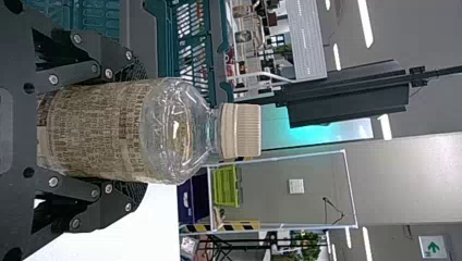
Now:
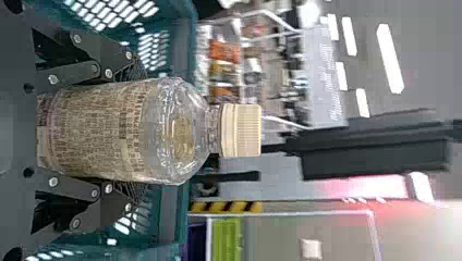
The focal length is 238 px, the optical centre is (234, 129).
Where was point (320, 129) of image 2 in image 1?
[303, 82]
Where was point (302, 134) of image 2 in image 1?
[287, 86]
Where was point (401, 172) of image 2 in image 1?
[372, 115]
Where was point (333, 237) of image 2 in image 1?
[314, 174]
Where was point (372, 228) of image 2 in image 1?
[345, 164]
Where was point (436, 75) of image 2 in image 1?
[402, 28]
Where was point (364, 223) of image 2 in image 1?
[338, 161]
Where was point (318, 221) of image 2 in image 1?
[302, 163]
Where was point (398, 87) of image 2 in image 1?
[369, 41]
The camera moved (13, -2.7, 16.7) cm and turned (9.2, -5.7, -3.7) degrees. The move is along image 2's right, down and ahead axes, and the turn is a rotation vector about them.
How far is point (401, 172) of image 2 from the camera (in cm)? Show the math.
Match in image 1: (372, 115)
Lens distortion: small
Without the rotation = (372, 115) rotated by (-9.2, 5.7, 3.7) degrees = (406, 164)
Parallax in y = 164 - 172 = -8 px, too small to triangulate
Depth by eye ~ 119.9 cm
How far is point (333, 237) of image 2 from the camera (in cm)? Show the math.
Match in image 1: (314, 174)
Lens distortion: small
Without the rotation = (314, 174) rotated by (-9.2, 5.7, 3.7) degrees = (341, 224)
Parallax in y = 224 - 237 = -13 px
Pixels from centre = 224 - 129 = 95 px
Depth = (focal length * move down - pixels from centre * move ahead) / parallax = (238 * (-2.7) - 95 * 16.7) / (-13) = (-642.6 - 1586.5) / (-13) = -2229.1 / (-13) = 171.5 cm
